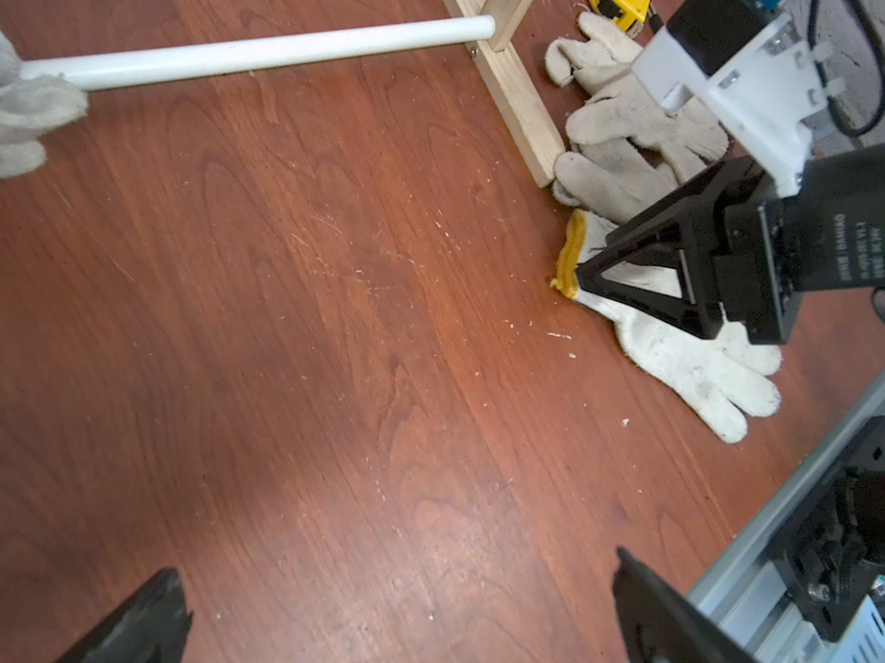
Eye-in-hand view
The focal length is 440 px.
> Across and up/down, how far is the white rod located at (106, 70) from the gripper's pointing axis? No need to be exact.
Left by 15 cm, up by 10 cm.
